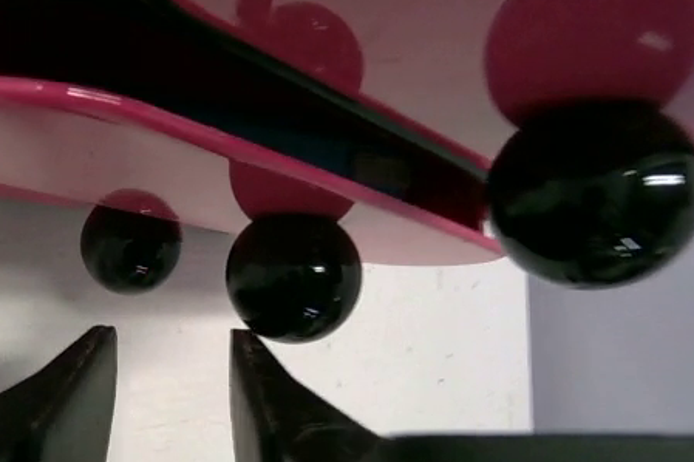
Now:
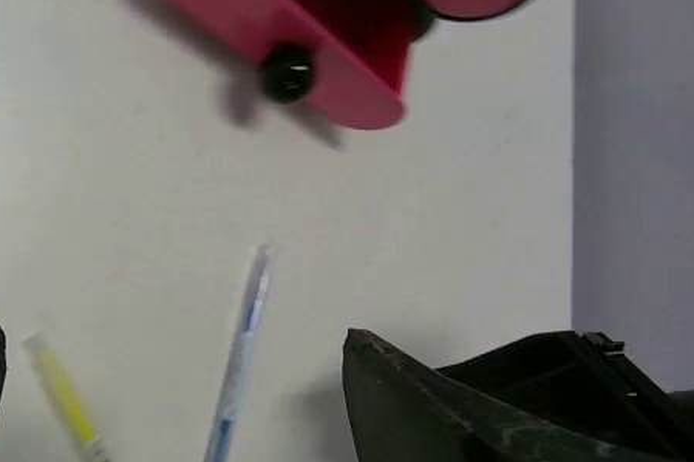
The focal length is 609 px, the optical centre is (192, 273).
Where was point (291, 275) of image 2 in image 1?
out of view
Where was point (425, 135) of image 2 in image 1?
hidden
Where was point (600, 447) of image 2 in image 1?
on the gripper
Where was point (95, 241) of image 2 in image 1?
out of view
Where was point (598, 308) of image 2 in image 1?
[562, 421]
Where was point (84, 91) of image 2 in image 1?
out of view
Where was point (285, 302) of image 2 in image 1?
out of view
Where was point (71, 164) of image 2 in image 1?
out of view
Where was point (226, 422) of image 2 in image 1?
out of view
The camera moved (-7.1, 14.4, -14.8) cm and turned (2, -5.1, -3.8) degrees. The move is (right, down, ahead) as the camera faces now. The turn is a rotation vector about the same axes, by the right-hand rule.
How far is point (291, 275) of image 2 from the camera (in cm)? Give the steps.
In image 1: out of view, so can't triangulate
Estimated depth ≈ 36.6 cm
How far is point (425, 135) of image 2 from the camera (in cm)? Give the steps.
In image 1: hidden, so can't triangulate
Estimated depth ≈ 46.8 cm
